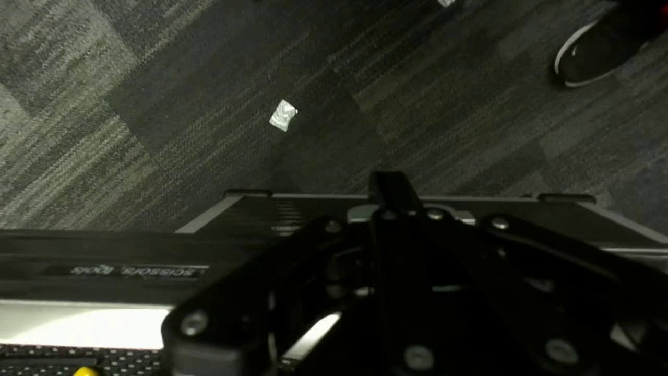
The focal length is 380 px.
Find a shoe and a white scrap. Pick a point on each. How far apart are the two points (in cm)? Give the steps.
Shoe: pixel (589, 54), depth ≈ 86.2 cm
White scrap: pixel (283, 115), depth ≈ 97.9 cm
Offset across the image ≈ 71.5 cm
Depth offset = 97.9 − 86.2 = 11.7 cm
Straight-line distance = √(offset across the image² + depth offset²) = √(71.5² + 11.7²) = 72.5 cm
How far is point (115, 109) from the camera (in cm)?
101.6
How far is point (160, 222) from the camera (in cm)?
107.7
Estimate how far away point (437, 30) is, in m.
0.90
